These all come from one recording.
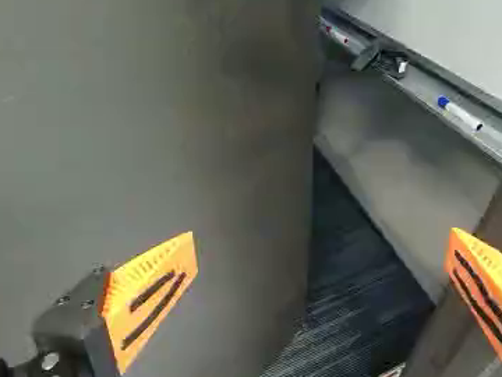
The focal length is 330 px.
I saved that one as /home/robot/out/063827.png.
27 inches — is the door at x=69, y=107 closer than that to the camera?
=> Yep.
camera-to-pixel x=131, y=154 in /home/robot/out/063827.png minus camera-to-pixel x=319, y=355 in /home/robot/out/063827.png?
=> Around -23.8 inches.
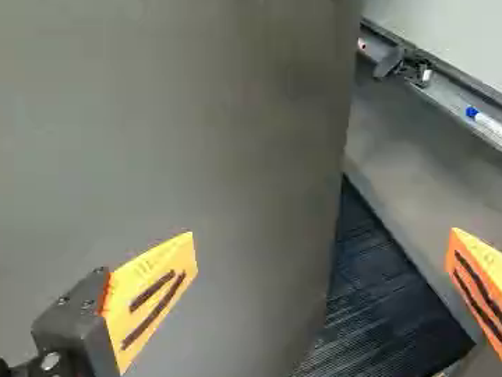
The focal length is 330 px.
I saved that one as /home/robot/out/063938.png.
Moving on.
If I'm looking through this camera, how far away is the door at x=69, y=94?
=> Around 9.7 inches.
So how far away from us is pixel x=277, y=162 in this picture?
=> Around 16.9 inches.
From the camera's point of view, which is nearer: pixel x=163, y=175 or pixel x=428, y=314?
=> Pixel x=163, y=175.
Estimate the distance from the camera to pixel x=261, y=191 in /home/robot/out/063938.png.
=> Around 17.3 inches.
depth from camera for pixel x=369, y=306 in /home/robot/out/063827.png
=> Around 41.4 inches.
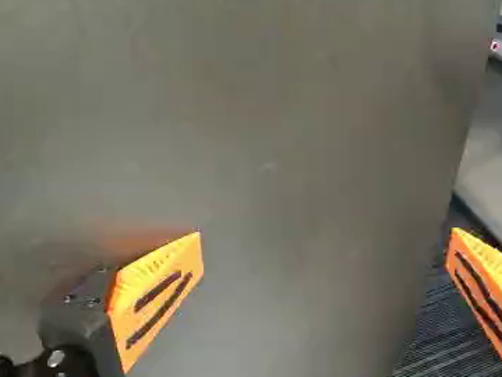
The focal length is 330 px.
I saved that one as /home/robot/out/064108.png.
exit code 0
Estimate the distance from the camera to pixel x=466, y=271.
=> Around 5.7 inches.
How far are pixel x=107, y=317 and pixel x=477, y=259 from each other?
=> Around 5.8 inches.
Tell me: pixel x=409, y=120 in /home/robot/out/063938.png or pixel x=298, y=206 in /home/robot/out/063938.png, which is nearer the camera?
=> Pixel x=298, y=206 in /home/robot/out/063938.png.
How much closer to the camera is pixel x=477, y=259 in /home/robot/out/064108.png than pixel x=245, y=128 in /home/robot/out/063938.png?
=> 8.9 inches.
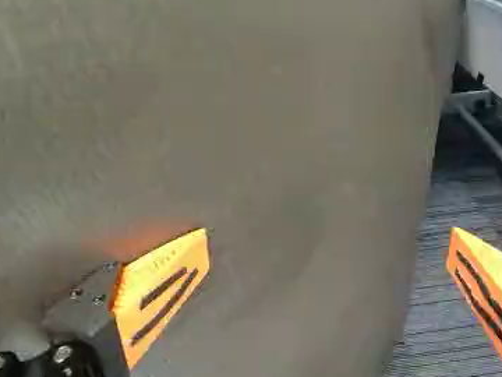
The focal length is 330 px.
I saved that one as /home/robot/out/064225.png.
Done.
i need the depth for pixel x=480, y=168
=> Around 52.6 inches.
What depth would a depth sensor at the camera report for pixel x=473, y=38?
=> Around 70.4 inches.
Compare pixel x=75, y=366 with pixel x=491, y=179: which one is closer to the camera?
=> Pixel x=75, y=366.
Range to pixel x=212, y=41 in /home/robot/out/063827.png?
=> Around 13.9 inches.
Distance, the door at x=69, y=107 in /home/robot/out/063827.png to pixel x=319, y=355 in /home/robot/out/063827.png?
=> Around 36.6 inches.
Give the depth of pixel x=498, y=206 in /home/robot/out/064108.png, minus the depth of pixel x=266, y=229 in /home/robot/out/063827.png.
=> 15.5 inches.
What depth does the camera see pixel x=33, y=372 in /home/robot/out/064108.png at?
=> Around 4.6 inches.
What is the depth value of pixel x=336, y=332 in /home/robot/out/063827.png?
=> Around 39.8 inches.
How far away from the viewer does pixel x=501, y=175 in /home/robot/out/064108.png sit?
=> Around 39.0 inches.
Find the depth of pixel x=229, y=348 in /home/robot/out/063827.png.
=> Around 29.4 inches.
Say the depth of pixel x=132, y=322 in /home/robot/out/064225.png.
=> Around 5.7 inches.
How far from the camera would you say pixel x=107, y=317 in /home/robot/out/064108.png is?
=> Around 5.1 inches.
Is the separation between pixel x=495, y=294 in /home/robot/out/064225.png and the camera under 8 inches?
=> Yep.
